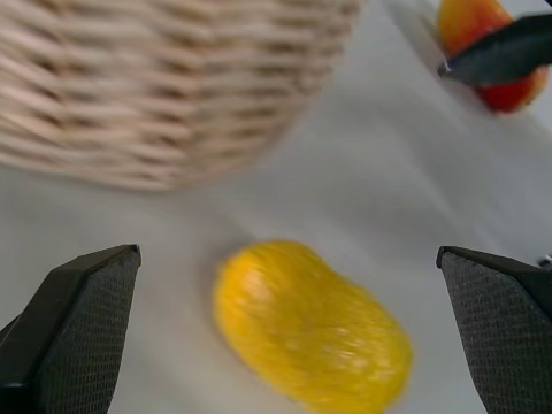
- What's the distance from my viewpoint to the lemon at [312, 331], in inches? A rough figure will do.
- approximately 6 in
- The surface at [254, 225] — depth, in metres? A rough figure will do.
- approximately 0.19 m
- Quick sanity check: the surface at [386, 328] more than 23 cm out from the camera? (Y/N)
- N
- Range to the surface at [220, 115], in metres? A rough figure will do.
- approximately 0.15 m
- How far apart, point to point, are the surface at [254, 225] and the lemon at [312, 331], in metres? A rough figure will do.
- approximately 0.06 m
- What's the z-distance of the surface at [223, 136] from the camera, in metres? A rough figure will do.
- approximately 0.16 m
